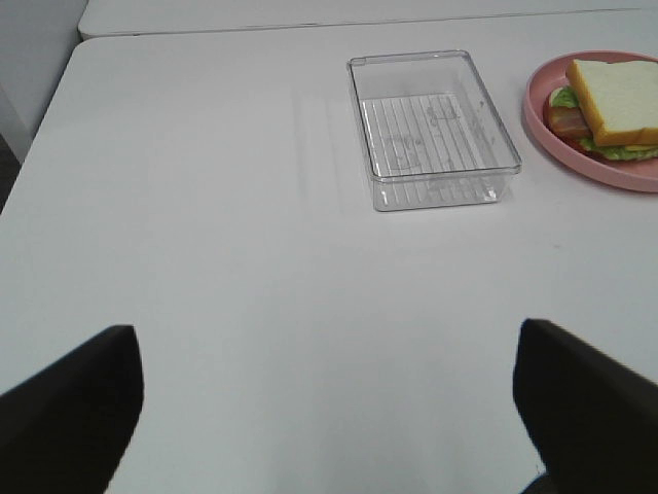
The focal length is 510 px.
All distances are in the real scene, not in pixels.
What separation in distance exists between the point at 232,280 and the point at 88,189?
187 millimetres

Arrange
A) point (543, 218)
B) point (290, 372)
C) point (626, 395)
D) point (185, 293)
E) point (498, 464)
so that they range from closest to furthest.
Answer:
point (626, 395) → point (498, 464) → point (290, 372) → point (185, 293) → point (543, 218)

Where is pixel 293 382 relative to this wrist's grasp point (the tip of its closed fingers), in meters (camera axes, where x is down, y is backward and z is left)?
(0.083, -0.249, 0.024)

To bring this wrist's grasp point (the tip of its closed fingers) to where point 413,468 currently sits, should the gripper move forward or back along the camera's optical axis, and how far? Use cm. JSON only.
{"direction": "forward", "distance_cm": 21.1}

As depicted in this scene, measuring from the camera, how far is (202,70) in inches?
24.77

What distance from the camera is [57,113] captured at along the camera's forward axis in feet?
1.89

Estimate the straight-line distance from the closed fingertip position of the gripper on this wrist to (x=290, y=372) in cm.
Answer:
26.7

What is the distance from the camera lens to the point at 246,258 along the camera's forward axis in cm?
44.3

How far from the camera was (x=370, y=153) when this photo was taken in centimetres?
48.4

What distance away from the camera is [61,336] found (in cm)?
39.7

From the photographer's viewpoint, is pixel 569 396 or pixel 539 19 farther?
pixel 539 19

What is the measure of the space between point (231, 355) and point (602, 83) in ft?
1.46

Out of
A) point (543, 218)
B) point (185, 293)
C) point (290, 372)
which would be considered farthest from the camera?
point (543, 218)

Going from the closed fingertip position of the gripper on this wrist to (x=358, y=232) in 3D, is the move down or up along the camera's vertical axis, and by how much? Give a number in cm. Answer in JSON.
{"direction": "up", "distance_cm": 2.5}

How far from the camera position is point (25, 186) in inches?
19.75

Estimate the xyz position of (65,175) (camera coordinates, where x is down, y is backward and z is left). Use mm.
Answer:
(-49, -512, 262)

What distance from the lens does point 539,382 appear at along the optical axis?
10.9 cm

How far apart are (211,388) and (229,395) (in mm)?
15

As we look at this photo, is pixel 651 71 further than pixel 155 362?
Yes

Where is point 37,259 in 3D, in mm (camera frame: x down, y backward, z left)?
(31, -444, 251)

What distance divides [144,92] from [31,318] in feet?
0.99

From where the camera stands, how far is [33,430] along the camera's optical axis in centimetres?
7.8

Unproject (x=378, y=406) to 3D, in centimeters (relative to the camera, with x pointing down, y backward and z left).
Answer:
(12.8, -35.8, -3.6)

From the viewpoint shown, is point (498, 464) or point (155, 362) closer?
point (498, 464)

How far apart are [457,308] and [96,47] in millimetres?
561

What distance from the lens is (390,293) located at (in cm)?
41.8

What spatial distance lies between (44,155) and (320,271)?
0.32 metres
